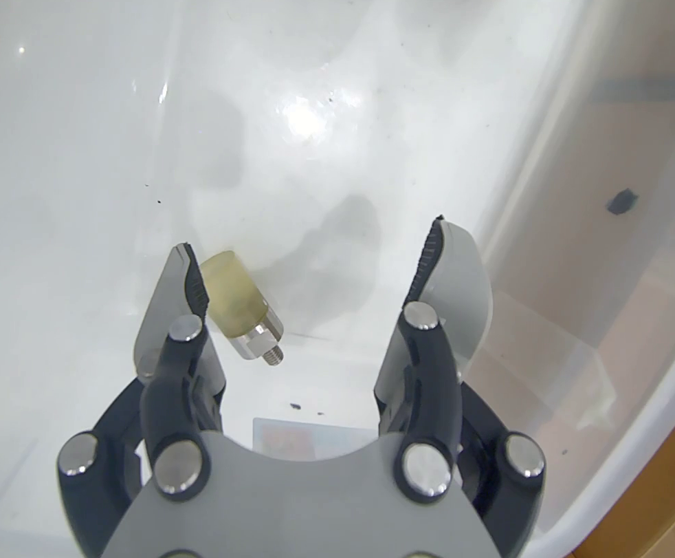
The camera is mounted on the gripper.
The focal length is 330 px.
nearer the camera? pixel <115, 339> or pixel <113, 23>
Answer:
pixel <113, 23>
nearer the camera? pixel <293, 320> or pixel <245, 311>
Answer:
pixel <245, 311>
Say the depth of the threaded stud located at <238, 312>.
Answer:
0.151 m
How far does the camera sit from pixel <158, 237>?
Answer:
0.146 m
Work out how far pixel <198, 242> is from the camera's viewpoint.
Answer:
0.151 m
